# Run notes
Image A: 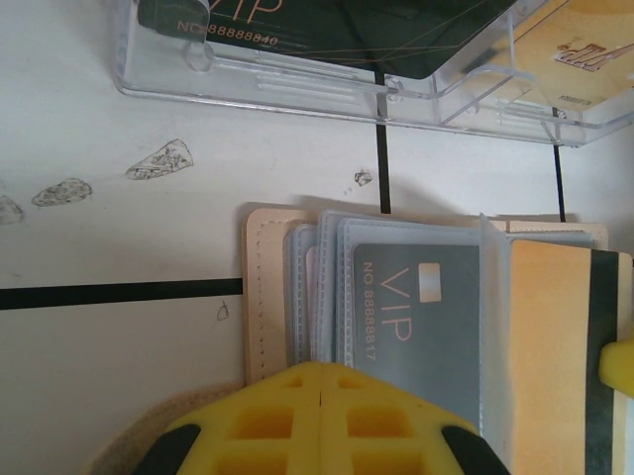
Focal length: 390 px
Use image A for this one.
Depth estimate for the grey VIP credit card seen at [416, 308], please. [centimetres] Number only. 10.7
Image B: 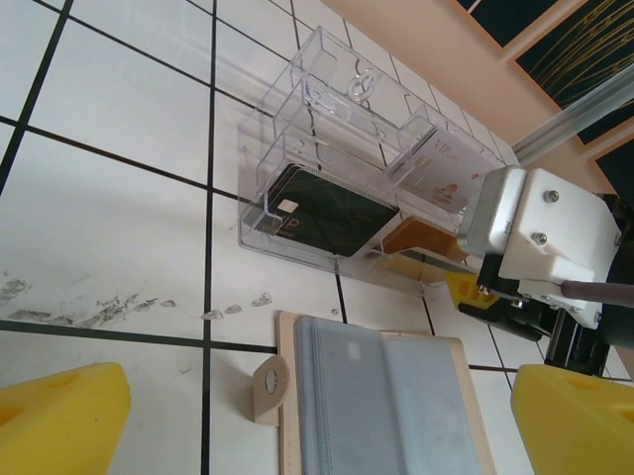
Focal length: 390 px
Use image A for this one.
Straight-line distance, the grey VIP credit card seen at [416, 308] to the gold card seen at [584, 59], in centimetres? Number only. 10.9
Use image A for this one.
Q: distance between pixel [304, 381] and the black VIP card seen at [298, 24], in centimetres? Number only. 8.3
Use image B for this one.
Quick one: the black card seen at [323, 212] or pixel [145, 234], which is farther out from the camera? black card seen at [323, 212]
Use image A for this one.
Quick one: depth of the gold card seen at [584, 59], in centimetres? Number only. 13.5
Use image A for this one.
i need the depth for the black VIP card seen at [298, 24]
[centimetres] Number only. 9.5
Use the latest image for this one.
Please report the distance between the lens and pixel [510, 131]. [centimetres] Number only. 83.5
